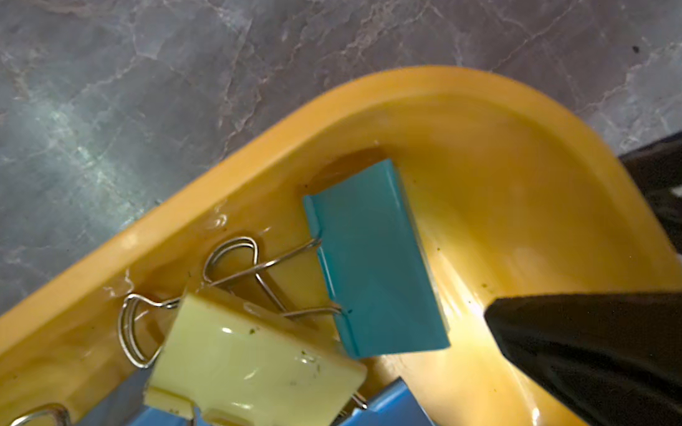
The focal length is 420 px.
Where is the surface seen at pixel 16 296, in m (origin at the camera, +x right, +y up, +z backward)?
(-0.110, -0.027, -0.125)

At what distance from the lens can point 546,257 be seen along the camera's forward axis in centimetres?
12.7

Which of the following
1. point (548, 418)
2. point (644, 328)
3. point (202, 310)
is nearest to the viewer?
point (644, 328)

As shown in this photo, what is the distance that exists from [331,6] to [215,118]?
0.180 ft

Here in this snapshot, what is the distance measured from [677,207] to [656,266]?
0.021 m

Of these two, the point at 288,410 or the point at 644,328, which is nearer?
the point at 644,328

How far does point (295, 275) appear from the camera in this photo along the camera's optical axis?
5.62 inches

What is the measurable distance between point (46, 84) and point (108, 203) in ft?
0.141

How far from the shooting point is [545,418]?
166 millimetres

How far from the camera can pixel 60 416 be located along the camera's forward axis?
102mm

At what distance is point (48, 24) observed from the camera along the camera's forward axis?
0.414ft

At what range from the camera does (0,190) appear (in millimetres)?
123

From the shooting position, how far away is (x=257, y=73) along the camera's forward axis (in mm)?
143

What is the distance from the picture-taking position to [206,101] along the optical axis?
0.457 ft

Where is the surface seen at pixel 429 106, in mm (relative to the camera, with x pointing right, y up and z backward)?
(17, 21, -92)

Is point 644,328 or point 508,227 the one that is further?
point 508,227

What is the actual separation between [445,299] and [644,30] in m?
0.119

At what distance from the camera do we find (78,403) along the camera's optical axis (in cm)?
12.6

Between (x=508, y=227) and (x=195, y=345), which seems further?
(x=508, y=227)

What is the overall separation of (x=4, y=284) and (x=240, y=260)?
81 millimetres

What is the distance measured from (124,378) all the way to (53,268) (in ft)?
0.140

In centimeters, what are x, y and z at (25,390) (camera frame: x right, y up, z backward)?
(-10.3, -5.4, -12.0)

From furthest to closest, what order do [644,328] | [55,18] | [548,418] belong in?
[548,418], [55,18], [644,328]
